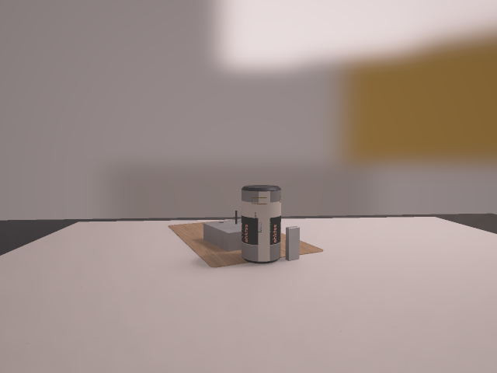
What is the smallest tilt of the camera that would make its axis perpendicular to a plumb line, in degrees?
5

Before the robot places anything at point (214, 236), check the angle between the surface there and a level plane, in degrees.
90

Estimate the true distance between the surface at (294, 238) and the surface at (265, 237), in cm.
5.8

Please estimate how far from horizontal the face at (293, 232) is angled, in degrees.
90

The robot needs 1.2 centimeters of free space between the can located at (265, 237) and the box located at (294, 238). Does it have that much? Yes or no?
No

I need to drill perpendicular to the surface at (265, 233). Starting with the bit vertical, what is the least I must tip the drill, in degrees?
90

